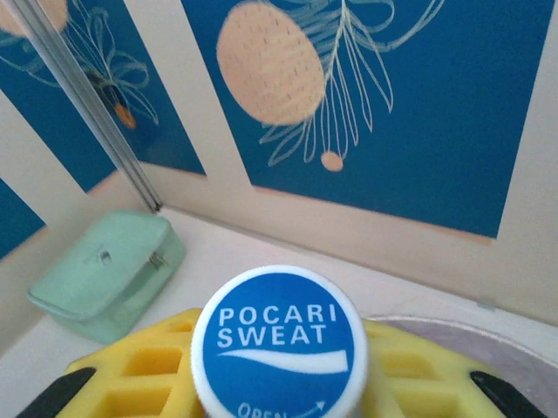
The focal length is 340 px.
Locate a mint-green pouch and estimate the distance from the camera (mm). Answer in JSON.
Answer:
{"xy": [105, 271], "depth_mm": 656}

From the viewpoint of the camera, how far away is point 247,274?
0.072m

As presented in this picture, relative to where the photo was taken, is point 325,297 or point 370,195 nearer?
point 325,297

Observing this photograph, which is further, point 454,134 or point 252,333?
point 454,134

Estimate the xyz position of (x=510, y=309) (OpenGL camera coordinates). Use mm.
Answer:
(355, -153, -516)

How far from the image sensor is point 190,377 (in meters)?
0.061

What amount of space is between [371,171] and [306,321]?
1.457 feet

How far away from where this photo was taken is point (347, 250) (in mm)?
642

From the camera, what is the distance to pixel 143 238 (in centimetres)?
69.8

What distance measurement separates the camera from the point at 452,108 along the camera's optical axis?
1.189ft

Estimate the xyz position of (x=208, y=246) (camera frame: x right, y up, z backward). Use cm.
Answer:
(-15.3, -8.4, -76.4)

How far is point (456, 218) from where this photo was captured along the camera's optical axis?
1.501 feet

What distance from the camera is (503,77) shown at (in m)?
0.318

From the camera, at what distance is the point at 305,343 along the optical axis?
6.1 centimetres

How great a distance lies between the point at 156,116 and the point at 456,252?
23.39 inches

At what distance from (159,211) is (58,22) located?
492mm

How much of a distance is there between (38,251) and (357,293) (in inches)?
27.17

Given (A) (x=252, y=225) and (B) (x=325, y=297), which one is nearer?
(B) (x=325, y=297)
